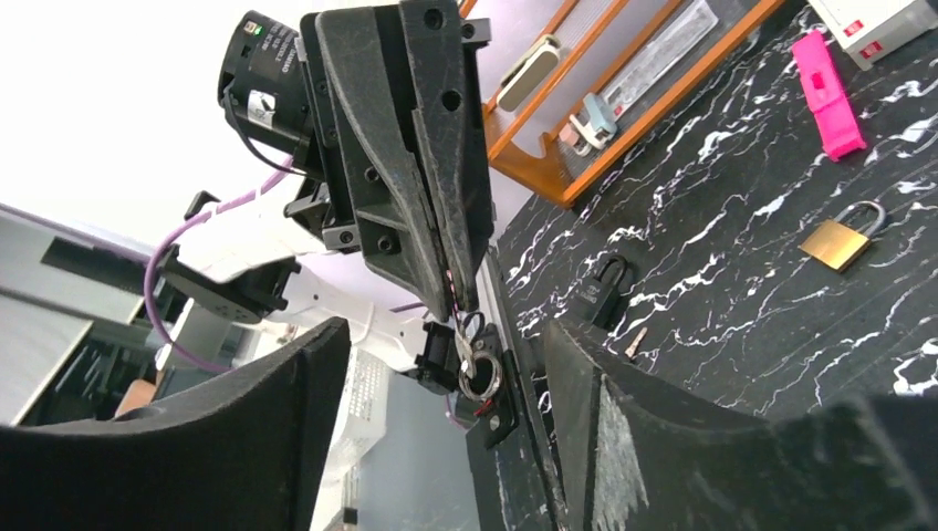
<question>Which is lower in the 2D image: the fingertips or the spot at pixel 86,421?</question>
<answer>the spot at pixel 86,421</answer>
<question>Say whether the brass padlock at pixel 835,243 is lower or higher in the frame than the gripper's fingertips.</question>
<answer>higher</answer>
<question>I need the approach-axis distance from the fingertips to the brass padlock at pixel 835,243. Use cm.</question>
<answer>16.7</answer>
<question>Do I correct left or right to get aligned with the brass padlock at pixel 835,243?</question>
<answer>right</answer>
